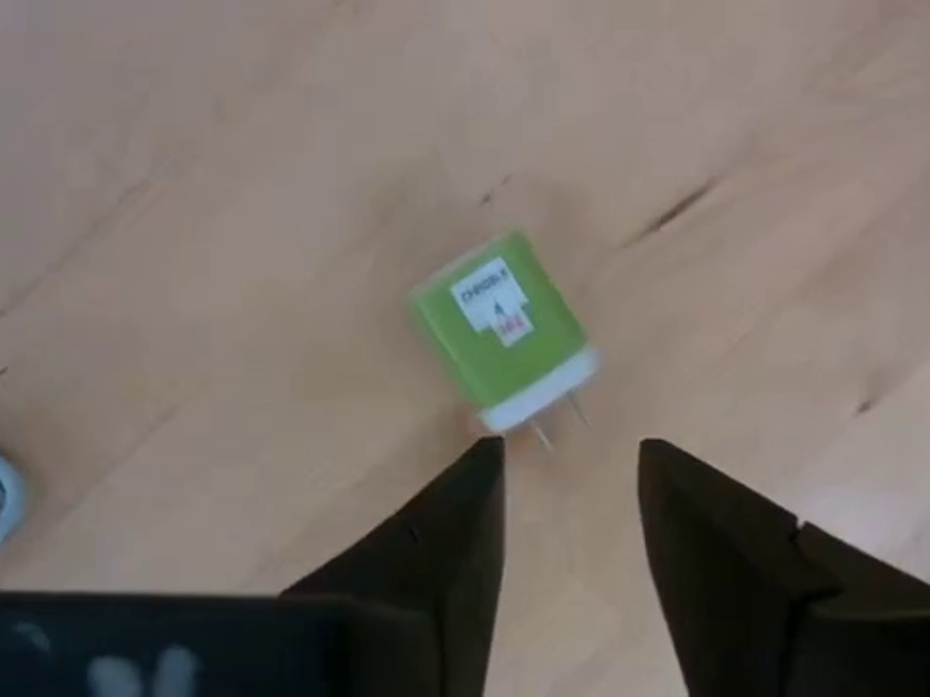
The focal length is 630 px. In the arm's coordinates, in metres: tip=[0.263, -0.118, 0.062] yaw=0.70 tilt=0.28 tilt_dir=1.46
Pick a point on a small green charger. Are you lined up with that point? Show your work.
Small green charger: pixel (500, 332)
Going straight down, the gripper lands at: (519, 426)
Gap right in the picture ≈ -0.004 m
Gap up in the picture ≈ 0.020 m
Picture right, in the arm's axes = (cos(yaw), sin(yaw)) = (cos(0.70), sin(0.70)) = (0.765, 0.644)
Picture up, in the arm's axes = (-sin(yaw), cos(yaw)) = (-0.644, 0.765)
Move = gap right * picture right + gap up * picture up = -0.004 * (0.765, 0.644) + 0.020 * (-0.644, 0.765) = (-0.016, 0.013) m
Target = tip + move = (0.263, -0.118) + (-0.016, 0.013) = (0.247, -0.105) m
Length of the move = sqrt((-0.016)^2 + 0.013^2) = 0.021 m
Lined up (within 0.02 m)? 0.021 >= 0.02, so no
